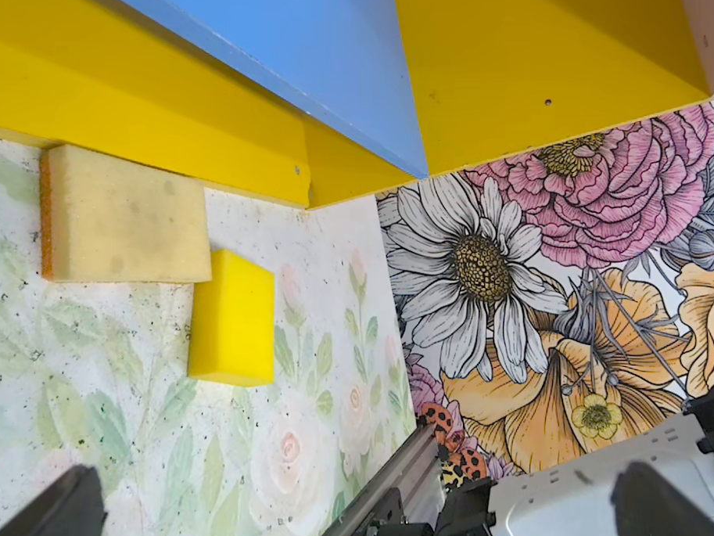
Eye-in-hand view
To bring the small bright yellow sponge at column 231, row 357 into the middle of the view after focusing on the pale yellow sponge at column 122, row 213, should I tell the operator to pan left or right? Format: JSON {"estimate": "right"}
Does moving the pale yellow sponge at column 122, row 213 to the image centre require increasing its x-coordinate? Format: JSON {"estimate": "yes"}
